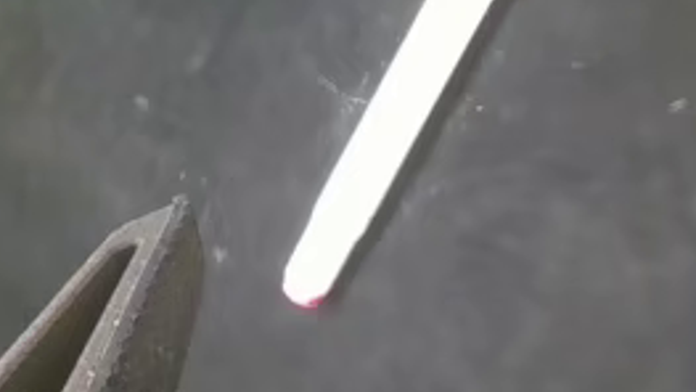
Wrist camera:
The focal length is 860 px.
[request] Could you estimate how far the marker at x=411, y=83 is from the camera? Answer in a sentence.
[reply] The range from the camera to the marker at x=411, y=83 is 28 cm.
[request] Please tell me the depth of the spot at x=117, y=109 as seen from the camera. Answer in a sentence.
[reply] Looking through the camera, the spot at x=117, y=109 is about 35 cm away.
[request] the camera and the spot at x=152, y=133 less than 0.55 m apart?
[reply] yes
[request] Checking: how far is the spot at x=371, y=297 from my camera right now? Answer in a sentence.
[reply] Measured from the camera, the spot at x=371, y=297 is 29 cm away.
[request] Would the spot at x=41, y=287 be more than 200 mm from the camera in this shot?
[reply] yes
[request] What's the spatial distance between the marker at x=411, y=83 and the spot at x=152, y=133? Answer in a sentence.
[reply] The segment joining the marker at x=411, y=83 and the spot at x=152, y=133 has a length of 11 cm.
